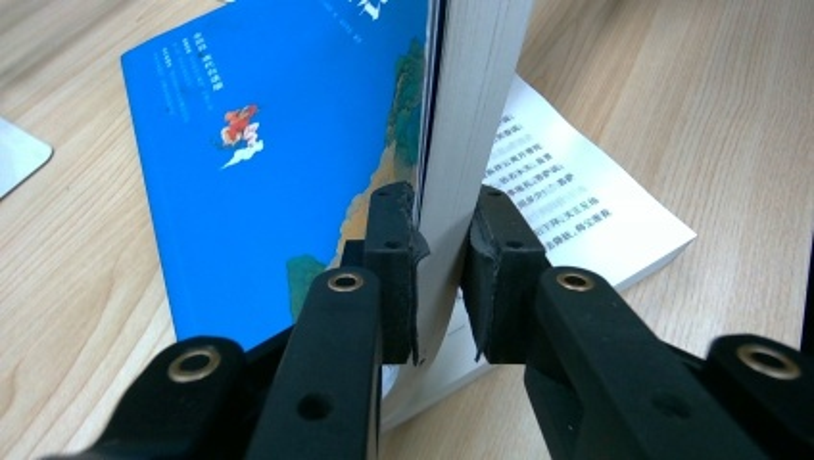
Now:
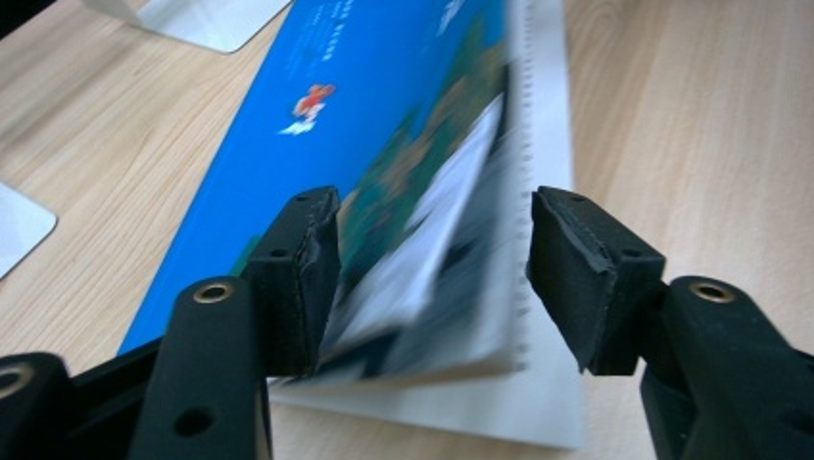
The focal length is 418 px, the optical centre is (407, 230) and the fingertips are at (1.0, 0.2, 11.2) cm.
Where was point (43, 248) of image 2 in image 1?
[38, 176]
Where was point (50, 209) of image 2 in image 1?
[47, 142]
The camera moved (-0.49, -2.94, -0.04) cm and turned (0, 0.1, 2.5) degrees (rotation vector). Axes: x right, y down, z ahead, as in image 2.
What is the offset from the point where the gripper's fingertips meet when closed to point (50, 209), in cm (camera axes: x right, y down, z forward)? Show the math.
Match in image 1: (47, 142)
Lens distortion: small
Corrected for the turn = (47, 142) rotated by (0, -0.1, -2.5) degrees = (42, 158)
Shift in y = 158 − 209 = -51 px
Pixels from centre = 158 − 230 = -72 px
Depth = (focal length × move down − pixels from centre × move ahead) / shift = (418 × (-2.94) − (-72) × (-0.04)) / (-51) = (-1228.92 − 2.88) / (-51) = -1231.8 / (-51) = 24.2 cm
Right of the camera ≈ -20.9 cm
Down from the camera ≈ -1.2 cm
From the fingertips = (right, down, depth) − fingertips = (-20.9, -1.2, 24.2) − (1.0, 0.2, 11.2) = (-21.9, -1.4, 13.0) cm
Between the fingers? no
